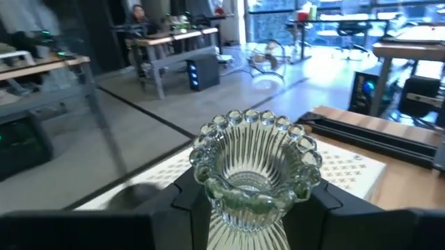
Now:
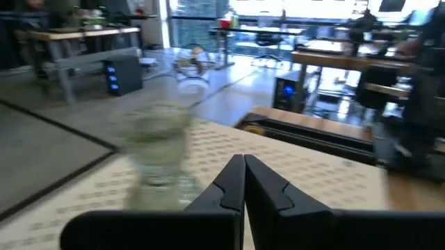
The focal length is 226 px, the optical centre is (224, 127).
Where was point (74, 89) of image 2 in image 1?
[164, 85]
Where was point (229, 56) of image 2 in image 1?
[307, 49]
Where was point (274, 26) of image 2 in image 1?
[361, 12]
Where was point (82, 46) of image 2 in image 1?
[171, 49]
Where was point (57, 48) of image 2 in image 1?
[152, 52]
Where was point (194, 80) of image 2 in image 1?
[268, 76]
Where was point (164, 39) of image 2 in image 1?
[241, 35]
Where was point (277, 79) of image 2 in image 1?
[356, 74]
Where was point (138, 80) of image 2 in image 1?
[215, 77]
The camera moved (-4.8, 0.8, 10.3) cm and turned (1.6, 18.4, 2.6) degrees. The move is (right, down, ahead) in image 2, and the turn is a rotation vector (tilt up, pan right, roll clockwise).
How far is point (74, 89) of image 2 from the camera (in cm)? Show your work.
In image 1: (164, 85)
Lens distortion: small
With the camera's turn undone = (164, 85) rotated by (-1.6, -18.4, -2.6) degrees = (74, 90)
Disparity in y = 90 - 89 = 1 px, too small to triangulate
Depth ~ 327.8 cm
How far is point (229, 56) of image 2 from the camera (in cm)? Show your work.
In image 1: (307, 49)
Lens distortion: small
With the camera's turn undone = (307, 49) rotated by (-1.6, -18.4, -2.6) degrees = (227, 59)
Disparity in y = 59 - 56 = 3 px, too small to triangulate
Depth ~ 483.0 cm
